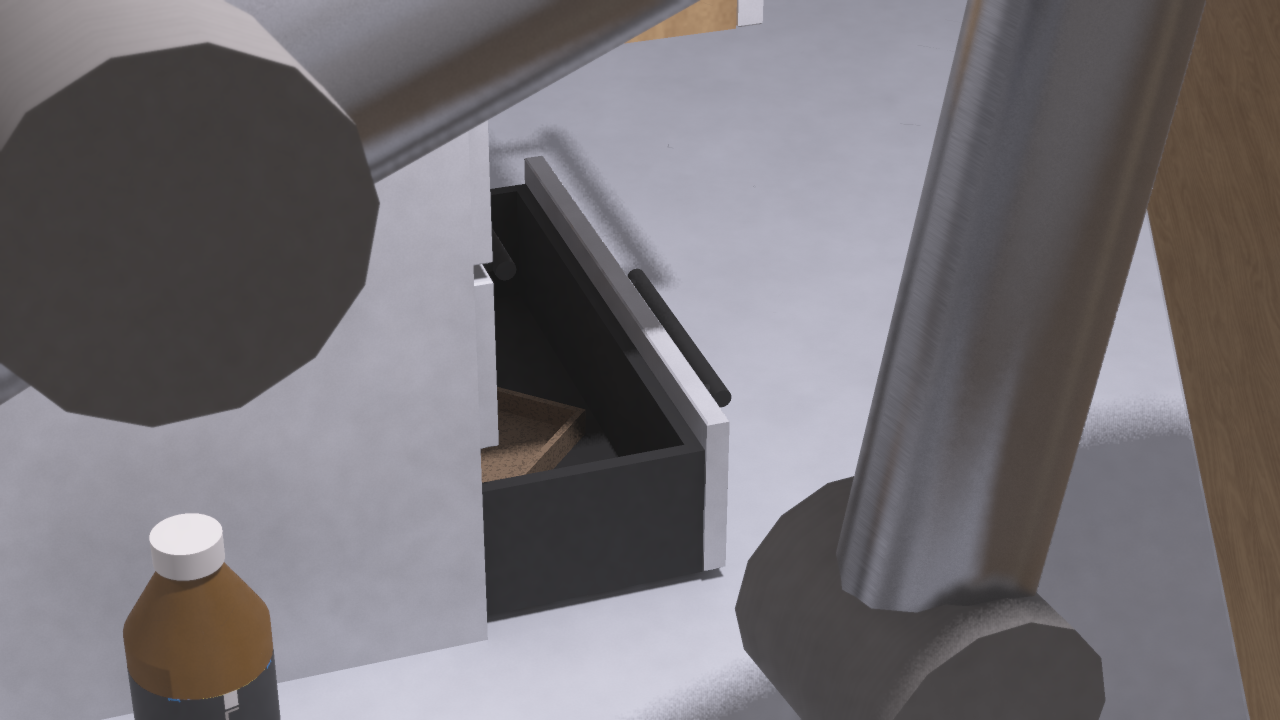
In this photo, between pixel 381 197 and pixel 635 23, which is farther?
pixel 381 197

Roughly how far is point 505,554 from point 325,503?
0.11 metres

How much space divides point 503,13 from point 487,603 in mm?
562

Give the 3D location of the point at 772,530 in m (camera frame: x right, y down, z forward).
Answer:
(0.056, 0.072, 0.966)

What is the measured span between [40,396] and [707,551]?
356 millimetres

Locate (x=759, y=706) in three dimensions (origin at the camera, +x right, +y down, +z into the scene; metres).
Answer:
(0.057, 0.167, 1.103)

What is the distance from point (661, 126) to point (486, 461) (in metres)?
0.47

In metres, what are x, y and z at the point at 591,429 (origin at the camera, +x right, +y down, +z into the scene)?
(-0.027, 0.039, 1.297)

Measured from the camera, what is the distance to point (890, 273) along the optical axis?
1474mm

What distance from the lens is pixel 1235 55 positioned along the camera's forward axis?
3800 mm

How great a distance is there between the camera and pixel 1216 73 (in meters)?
3.74

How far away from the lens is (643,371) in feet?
3.98

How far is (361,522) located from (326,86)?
1.639 feet

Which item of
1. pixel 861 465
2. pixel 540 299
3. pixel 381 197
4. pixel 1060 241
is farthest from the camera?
pixel 540 299

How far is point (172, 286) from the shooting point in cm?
59.1

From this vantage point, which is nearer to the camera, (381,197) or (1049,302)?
(1049,302)

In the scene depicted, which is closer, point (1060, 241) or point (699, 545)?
point (1060, 241)

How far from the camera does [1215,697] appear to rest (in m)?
1.11

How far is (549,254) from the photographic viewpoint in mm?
1344

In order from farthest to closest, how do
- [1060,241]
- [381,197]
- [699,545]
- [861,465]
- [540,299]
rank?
[540,299], [699,545], [381,197], [861,465], [1060,241]

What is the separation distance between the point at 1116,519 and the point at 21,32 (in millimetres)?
794

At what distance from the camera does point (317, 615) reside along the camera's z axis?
110.5 cm

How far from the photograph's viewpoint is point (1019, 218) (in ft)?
2.70
